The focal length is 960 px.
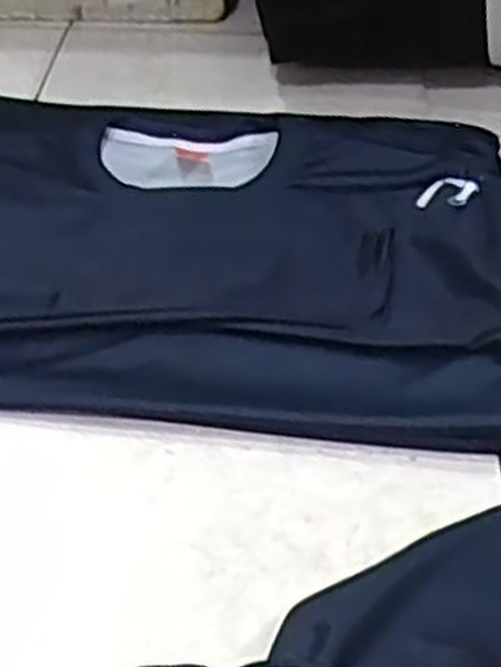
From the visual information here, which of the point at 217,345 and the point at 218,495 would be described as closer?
the point at 218,495

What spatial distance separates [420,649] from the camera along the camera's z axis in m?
0.500

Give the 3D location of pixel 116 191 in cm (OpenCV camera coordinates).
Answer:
(-11.2, -11.9, 79.7)

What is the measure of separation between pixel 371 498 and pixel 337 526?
3.5cm

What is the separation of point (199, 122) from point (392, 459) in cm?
40.6

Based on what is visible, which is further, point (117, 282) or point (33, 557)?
point (117, 282)

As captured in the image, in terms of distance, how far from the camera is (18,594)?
0.548m

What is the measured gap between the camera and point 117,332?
0.679 m

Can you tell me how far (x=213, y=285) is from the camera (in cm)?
70.4

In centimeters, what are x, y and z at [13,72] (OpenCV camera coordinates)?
(-24.3, -26.8, 96.5)

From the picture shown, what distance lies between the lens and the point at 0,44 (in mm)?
1022

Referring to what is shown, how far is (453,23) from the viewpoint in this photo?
0.960 metres

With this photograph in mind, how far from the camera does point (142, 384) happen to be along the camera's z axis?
0.657 metres

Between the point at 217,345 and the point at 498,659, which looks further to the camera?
the point at 217,345

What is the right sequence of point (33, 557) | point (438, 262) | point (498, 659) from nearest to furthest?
point (498, 659) < point (33, 557) < point (438, 262)

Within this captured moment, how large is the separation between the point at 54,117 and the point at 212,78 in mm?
197

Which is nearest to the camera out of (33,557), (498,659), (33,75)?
(498,659)

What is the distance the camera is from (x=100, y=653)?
52.6 cm

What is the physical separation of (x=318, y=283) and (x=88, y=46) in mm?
474

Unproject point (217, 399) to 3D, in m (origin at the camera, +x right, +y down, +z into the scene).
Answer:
(-0.023, 0.044, 0.647)

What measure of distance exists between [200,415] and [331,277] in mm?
149

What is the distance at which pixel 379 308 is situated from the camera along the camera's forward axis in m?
0.678

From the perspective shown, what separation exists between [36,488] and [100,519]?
1.85 inches
